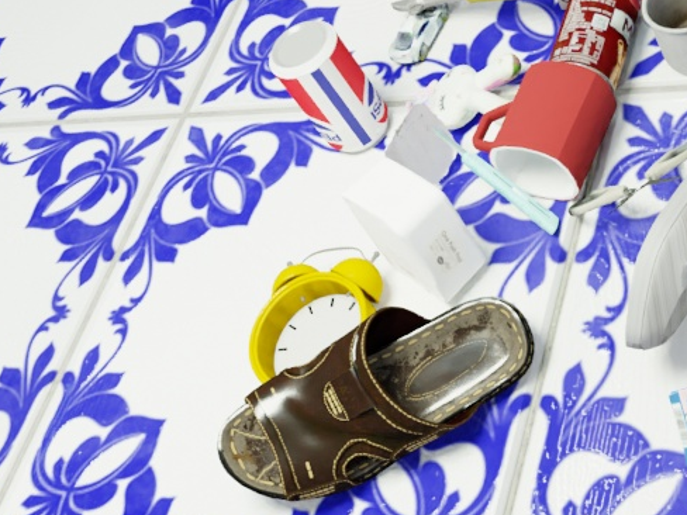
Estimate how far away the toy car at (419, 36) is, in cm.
134.5
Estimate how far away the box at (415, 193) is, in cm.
114.6
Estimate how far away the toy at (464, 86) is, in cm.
124.9
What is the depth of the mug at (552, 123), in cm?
115.6
